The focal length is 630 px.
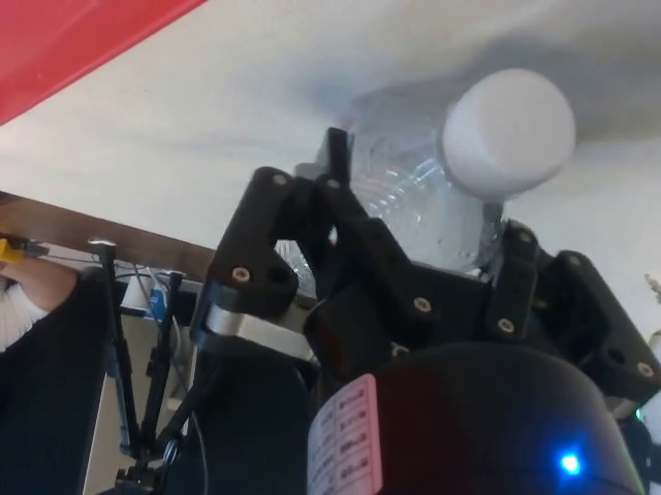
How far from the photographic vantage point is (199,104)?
0.26 metres

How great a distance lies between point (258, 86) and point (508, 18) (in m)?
0.10

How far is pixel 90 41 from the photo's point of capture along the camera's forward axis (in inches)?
7.74

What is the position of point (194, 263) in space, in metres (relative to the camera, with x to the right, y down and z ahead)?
(-0.225, 0.007, 1.026)

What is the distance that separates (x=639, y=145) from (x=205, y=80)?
0.535ft

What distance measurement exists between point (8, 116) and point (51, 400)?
62.08 inches

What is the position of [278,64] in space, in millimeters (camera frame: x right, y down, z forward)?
(-18, -66, 214)

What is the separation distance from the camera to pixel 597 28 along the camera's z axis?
0.548 ft

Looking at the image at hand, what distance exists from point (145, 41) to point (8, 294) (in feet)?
5.53

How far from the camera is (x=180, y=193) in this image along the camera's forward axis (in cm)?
41.9

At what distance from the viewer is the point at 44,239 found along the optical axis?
1041 millimetres

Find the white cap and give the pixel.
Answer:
(508, 132)

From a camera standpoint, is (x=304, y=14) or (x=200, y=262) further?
(x=200, y=262)

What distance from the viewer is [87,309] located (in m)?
1.75

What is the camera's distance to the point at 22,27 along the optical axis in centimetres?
21.2

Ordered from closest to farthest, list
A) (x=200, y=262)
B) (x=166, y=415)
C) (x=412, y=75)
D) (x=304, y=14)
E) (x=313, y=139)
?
(x=304, y=14), (x=412, y=75), (x=313, y=139), (x=200, y=262), (x=166, y=415)

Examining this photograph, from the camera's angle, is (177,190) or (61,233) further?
(61,233)

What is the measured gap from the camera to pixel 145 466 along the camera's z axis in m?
1.01
